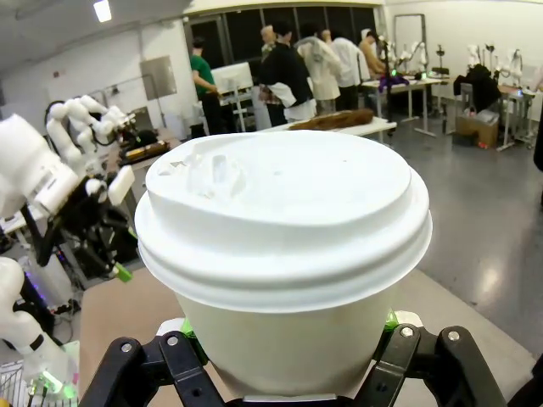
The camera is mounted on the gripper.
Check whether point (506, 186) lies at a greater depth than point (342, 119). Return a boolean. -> True
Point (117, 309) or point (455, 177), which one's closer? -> point (117, 309)
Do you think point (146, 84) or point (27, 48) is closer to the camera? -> point (27, 48)
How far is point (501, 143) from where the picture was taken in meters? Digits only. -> 3.55
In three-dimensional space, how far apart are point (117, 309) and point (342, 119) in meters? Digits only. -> 1.71
